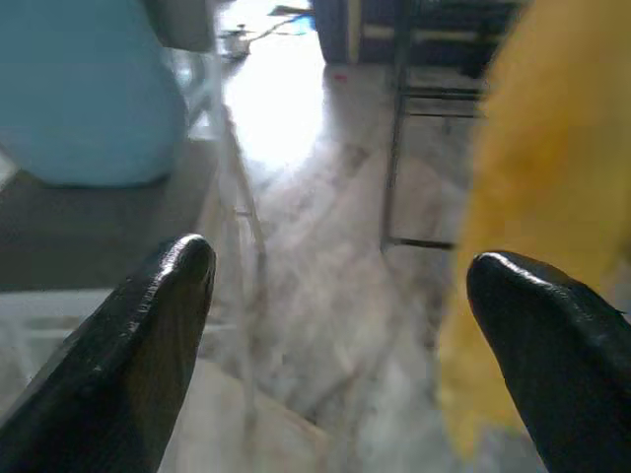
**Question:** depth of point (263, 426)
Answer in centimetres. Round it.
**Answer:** 74 cm

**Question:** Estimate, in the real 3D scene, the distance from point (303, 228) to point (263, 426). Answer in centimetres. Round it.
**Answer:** 49 cm

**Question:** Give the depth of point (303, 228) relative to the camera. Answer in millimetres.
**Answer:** 1051 mm

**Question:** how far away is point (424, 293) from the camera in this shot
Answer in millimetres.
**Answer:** 907 mm

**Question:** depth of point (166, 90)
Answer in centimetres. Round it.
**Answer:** 53 cm

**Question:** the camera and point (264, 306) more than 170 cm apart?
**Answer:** no

